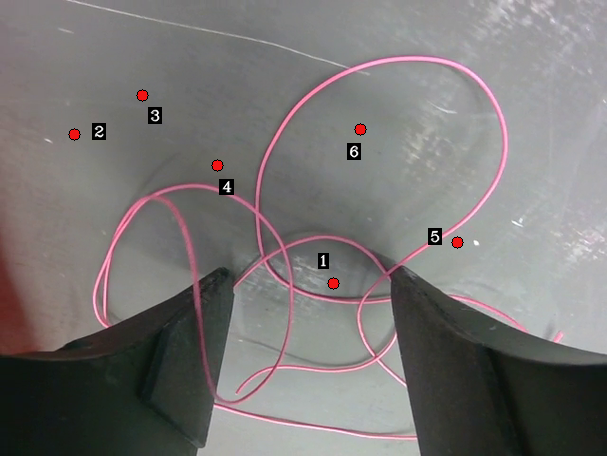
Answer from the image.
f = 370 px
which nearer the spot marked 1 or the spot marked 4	the spot marked 4
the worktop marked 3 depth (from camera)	12.1 centimetres
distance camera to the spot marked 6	12.6 centimetres
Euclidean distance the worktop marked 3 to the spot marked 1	9.9 centimetres
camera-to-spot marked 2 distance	12.7 centimetres
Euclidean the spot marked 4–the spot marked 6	5.2 centimetres
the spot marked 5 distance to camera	14.6 centimetres
